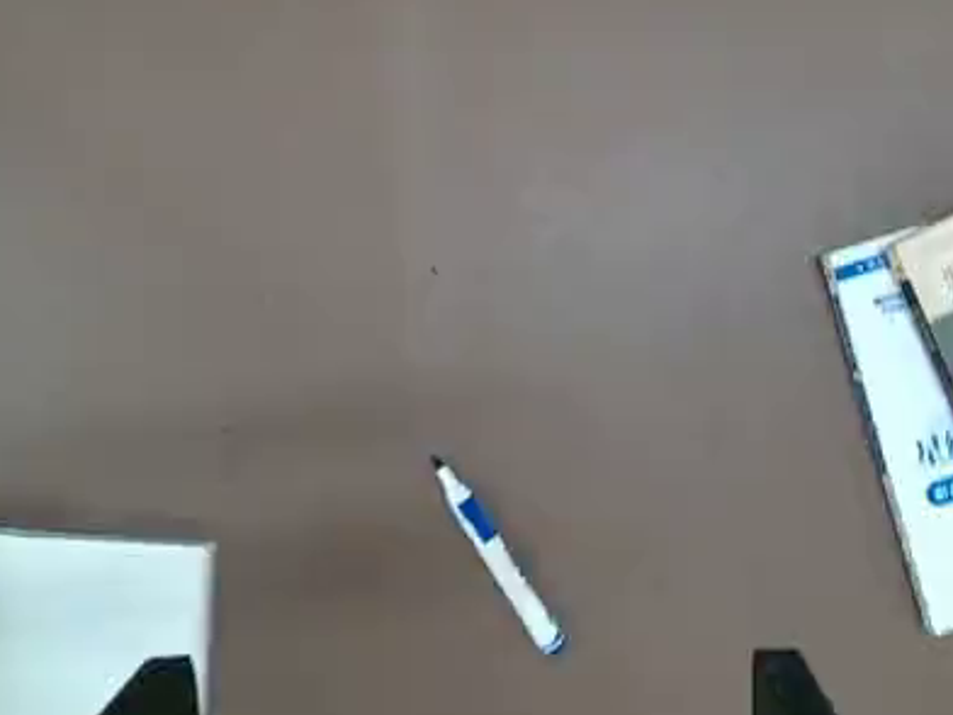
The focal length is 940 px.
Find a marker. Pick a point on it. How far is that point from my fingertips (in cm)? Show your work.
Where the fingertips would meet: at (484, 657), depth ≈ 15.6 cm
Marker: at (470, 516), depth ≈ 55.4 cm
Forward = object depth − fingertip depth = 55.4 − 15.6 = 39.8 cm
Right of the fingertips ≈ -3.0 cm
Down from the fingertips ≈ 5.6 cm
Distance = √(forward² + right² + down²) = √(39.8² + (-3.0)² + 5.6²) = 40.3 cm
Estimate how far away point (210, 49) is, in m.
0.555
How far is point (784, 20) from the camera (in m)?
0.564
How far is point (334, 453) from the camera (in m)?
0.561
